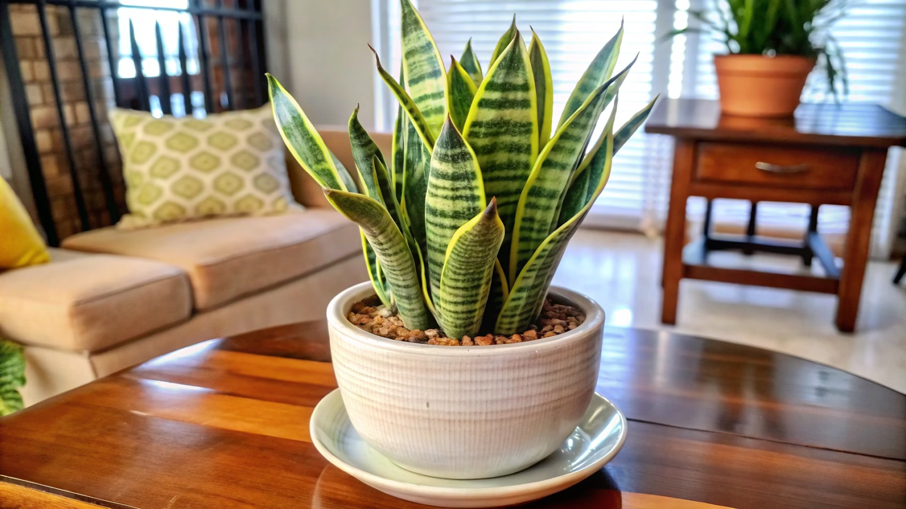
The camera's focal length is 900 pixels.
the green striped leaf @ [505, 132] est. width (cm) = 5.1
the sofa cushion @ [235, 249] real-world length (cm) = 57.1
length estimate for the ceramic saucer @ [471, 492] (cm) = 22.2
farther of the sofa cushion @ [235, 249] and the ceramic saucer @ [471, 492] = sofa cushion
